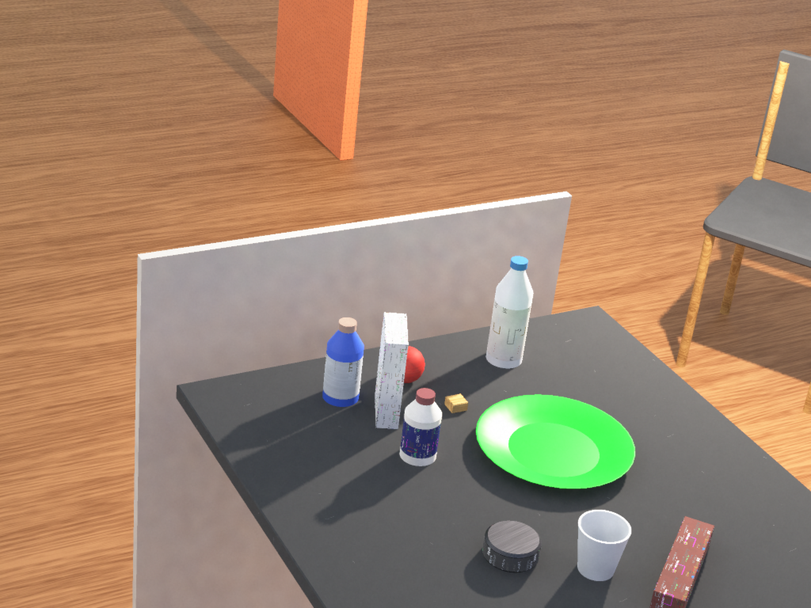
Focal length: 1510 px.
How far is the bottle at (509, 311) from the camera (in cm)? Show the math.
Actual span ≈ 6.4 cm
Edge pixels: (493, 309), (529, 315)
Span in the image = sqrt((529 - 493)^2 + (315 - 309)^2) = 36 px
Distance = focal length * actual span / span in the image = 1510 * 6.4 / 36 = 268.4 cm
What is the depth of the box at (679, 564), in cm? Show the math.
Actual span ≈ 4.8 cm
Edge pixels: (666, 560), (698, 572)
Span in the image = sqrt((698 - 666)^2 + (572 - 560)^2) = 34 px
Distance = focal length * actual span / span in the image = 1510 * 4.8 / 34 = 213.2 cm
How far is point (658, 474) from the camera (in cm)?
246.1
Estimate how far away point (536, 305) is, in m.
3.075
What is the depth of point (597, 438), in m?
2.521
